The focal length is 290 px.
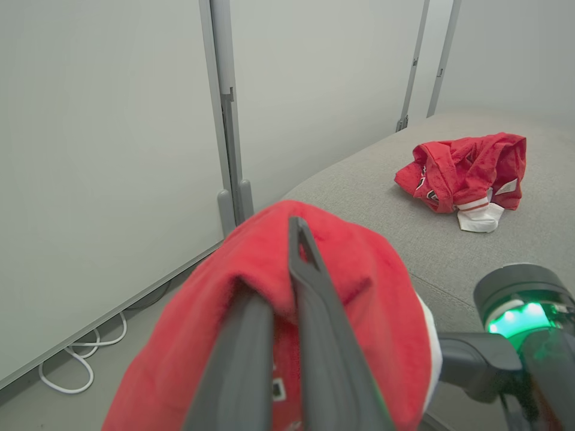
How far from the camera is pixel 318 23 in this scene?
2.677 ft

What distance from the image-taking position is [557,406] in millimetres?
87

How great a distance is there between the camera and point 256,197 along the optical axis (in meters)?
0.940

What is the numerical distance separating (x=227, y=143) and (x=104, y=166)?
30.5 centimetres

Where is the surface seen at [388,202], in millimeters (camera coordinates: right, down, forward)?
(183, -23, 523)

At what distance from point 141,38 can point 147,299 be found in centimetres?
63.1

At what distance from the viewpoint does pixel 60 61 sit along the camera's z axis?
0.444 m

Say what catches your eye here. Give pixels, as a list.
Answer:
- fabric (364, 281)

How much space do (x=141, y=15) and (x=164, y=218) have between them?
418 mm

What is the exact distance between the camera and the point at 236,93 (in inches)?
28.50

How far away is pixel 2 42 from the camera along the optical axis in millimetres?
384

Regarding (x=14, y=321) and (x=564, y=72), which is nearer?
(x=14, y=321)

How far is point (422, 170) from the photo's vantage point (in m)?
0.513

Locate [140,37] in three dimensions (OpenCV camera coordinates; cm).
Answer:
(-26.9, -32.7, 51.8)

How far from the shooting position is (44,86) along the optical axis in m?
0.442

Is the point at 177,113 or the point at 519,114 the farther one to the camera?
the point at 519,114

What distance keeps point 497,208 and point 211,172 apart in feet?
2.039

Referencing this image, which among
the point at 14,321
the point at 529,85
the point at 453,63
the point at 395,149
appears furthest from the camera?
the point at 453,63
